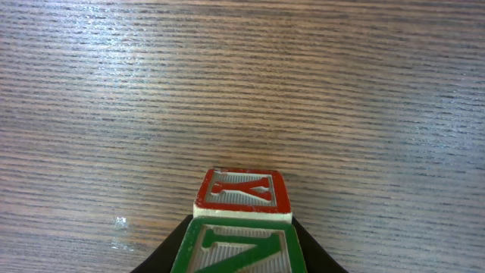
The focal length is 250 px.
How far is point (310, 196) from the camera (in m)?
0.104
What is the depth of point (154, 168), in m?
0.105
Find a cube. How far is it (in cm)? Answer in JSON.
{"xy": [241, 193], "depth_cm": 8.1}
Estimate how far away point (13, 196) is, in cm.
11.3
